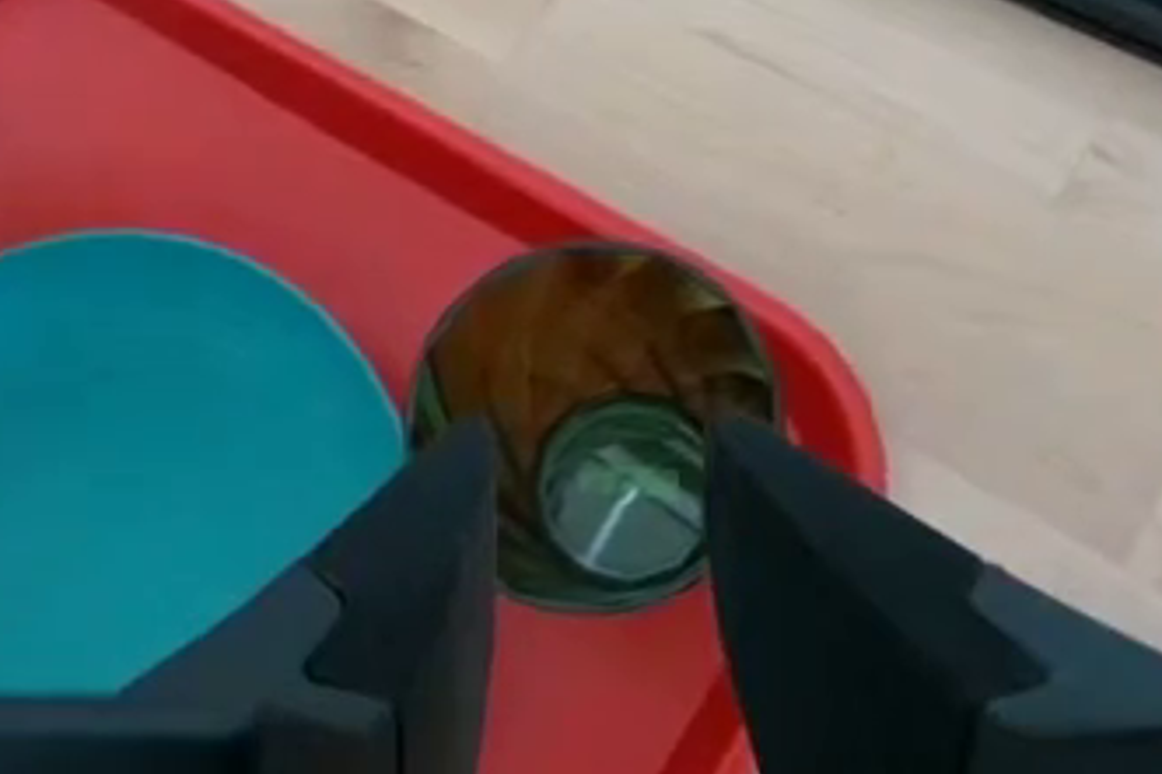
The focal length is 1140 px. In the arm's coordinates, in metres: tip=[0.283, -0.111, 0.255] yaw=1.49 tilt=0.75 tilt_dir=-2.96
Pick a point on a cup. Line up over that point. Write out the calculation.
Cup: at (593, 436)
Where the gripper would land: (725, 626)
Gap right in the image ≈ -0.037 m
Gap up in the image ≈ 0.058 m
Image right, in the arm's axes = (cos(yaw), sin(yaw)) = (cos(1.49), sin(1.49)) = (0.081, 0.997)
Image up, in the arm's axes = (-sin(yaw), cos(yaw)) = (-0.997, 0.081)
Move = gap right × image right + gap up × image up = -0.037 × (0.081, 0.997) + 0.058 × (-0.997, 0.081) = (-0.061, -0.032) m
New position = tip + move = (0.283, -0.111) + (-0.061, -0.032) = (0.222, -0.143) m
Length of the move = √((-0.061)² + (-0.032)²) = 0.069 m
Lined up already (within 0.02 m)? 0.069 ≥ 0.02, so no
